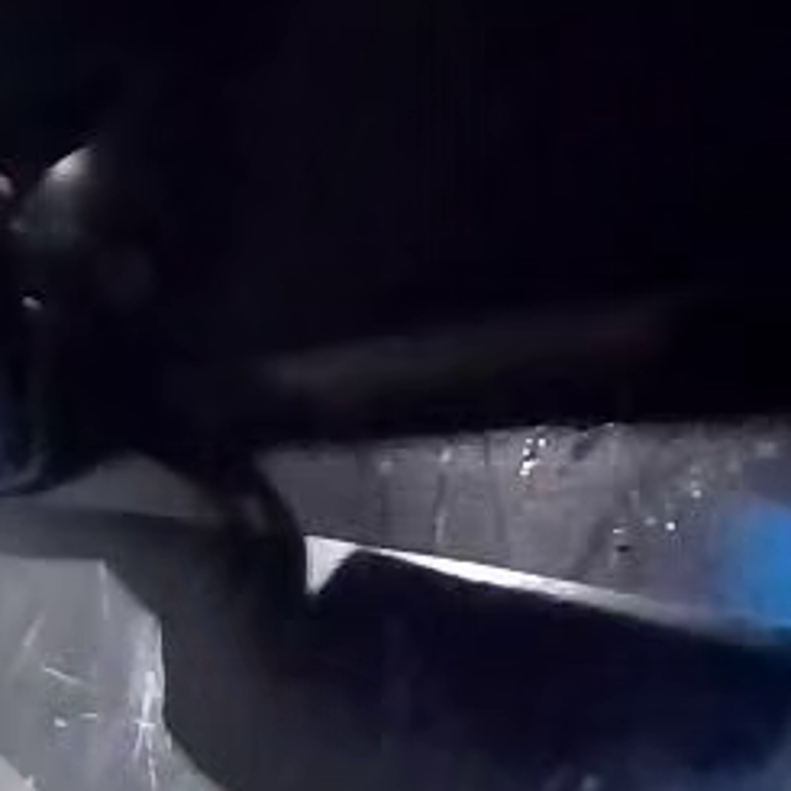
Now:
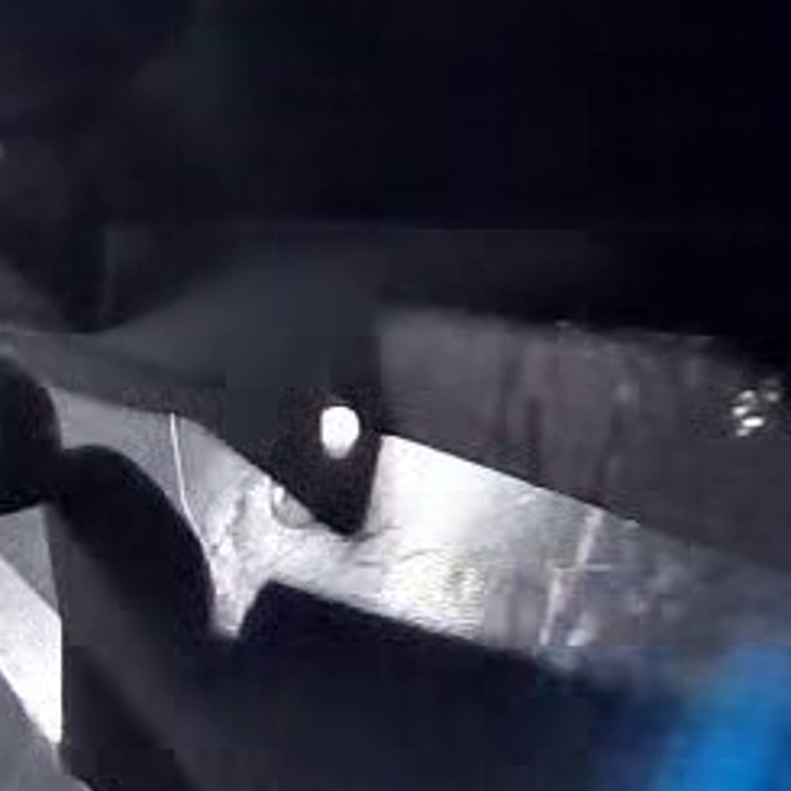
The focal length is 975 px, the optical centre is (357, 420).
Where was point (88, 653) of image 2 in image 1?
on the gripper
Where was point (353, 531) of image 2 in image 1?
moved
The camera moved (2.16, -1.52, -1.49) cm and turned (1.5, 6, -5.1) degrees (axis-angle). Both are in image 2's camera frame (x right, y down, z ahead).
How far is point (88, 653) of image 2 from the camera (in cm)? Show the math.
In image 1: it moves with the camera, so can't triangulate
Estimated depth ≈ 10.0 cm
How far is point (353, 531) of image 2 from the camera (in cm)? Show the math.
In image 1: it moved, so can't triangulate
Estimated depth ≈ 8.9 cm
